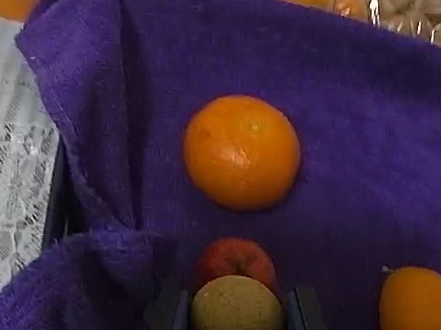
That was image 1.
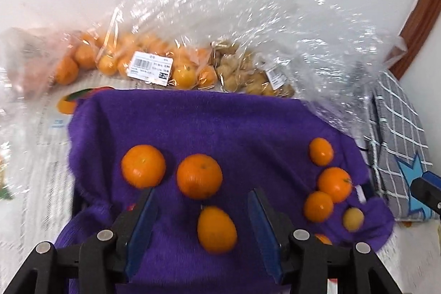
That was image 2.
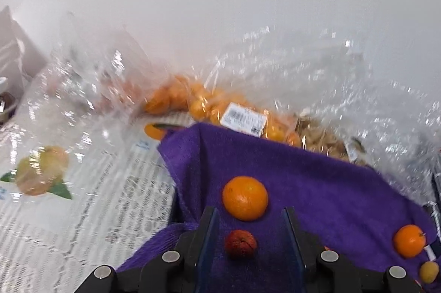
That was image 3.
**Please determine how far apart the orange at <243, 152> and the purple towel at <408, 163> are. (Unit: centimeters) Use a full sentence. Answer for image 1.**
The direct distance between the orange at <243, 152> and the purple towel at <408, 163> works out to 10 cm.

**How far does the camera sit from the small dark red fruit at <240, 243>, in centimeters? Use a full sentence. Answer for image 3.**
The small dark red fruit at <240, 243> appears at a camera distance of 16 cm.

